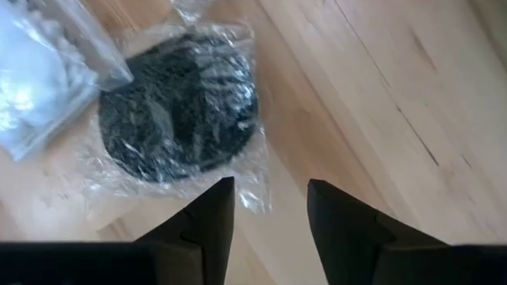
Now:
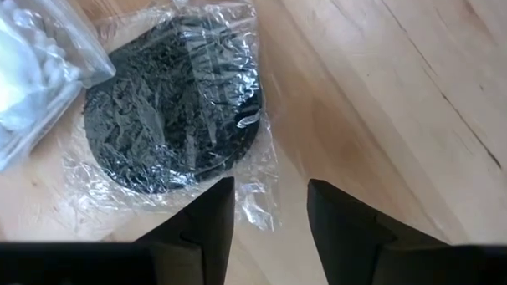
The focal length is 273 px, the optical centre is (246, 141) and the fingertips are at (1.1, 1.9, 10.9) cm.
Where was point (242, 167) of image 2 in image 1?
[240, 161]
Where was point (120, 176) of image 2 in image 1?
[131, 167]
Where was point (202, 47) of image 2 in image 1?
[209, 61]
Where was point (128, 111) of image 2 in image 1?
[142, 112]
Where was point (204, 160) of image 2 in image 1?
[208, 155]
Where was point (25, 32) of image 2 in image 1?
[54, 41]
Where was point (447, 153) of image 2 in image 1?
[400, 153]
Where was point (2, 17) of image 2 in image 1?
[35, 28]
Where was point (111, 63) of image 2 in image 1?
[129, 70]
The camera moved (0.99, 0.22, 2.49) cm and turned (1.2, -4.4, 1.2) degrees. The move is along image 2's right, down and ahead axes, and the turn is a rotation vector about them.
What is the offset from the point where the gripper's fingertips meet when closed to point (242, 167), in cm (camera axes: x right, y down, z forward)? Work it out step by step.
In image 1: (240, 161)
Lens distortion: small
With the camera's turn undone = (240, 161) rotated by (-1.2, 4.4, -1.2) degrees = (261, 167)
Shift in x = 261 - 242 = 19 px
Pixels from centre = 261 - 246 = 15 px
Depth = (focal length * move right - pixels from centre * move ahead) / shift = (273 * 0.99 - 15 * 2.49) / 19 = (270.27 - 37.35) / 19 = 232.92 / 19 = 12.3 cm
Right of the camera = (x - centre x) * depth / focal length = (242 - 246) * 12.3 / 273 = -0.2 cm
Down from the camera = (y - centre y) * depth / focal length = (167 - 141) * 12.3 / 273 = 1.2 cm
Offset = (right, down, depth) - fingertips = (-0.2, 1.2, 12.3) - (1.1, 1.9, 10.9) = (-1.3, -0.7, 1.4) cm
Between the fingers? no
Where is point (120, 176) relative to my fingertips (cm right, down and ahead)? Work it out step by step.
In image 1: (131, 167)
Lens distortion: small
With the camera's turn undone = (131, 167) rotated by (-1.2, 4.4, -1.2) degrees = (155, 174)
Shift in x = 155 - 120 = 35 px
Pixels from centre = 155 - 246 = -91 px
Depth = (focal length * move right - pixels from centre * move ahead) / shift = (273 * 0.99 - (-91) * 2.49) / 35 = (270.27 - (-226.59)) / 35 = 496.86 / 35 = 14.2 cm
Right of the camera = (x - centre x) * depth / focal length = (120 - 246) * 14.2 / 273 = -6.6 cm
Down from the camera = (y - centre y) * depth / focal length = (176 - 141) * 14.2 / 273 = 1.8 cm
Offset = (right, down, depth) - fingertips = (-6.6, 1.8, 14.2) - (1.1, 1.9, 10.9) = (-7.7, -0.1, 3.3) cm
Between the fingers? no
